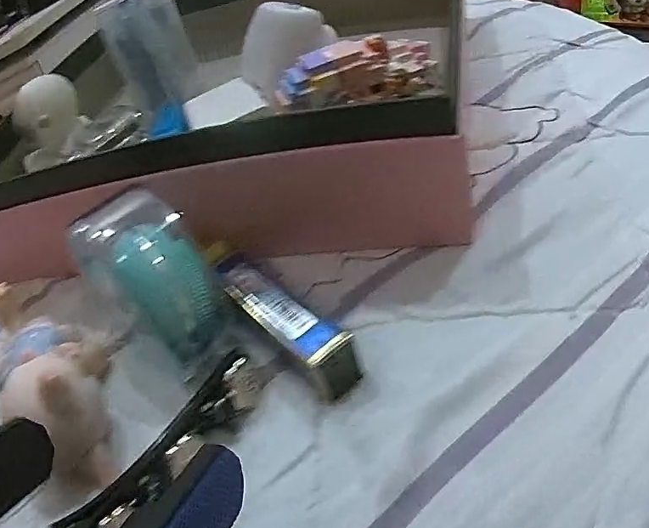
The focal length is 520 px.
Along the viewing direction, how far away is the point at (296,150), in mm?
168 millimetres
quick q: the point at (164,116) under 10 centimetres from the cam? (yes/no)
No
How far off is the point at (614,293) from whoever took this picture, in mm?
147 millimetres
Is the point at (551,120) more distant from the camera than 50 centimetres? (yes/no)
No
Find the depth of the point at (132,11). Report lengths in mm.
256 millimetres
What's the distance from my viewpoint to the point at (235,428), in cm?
15.5 centimetres
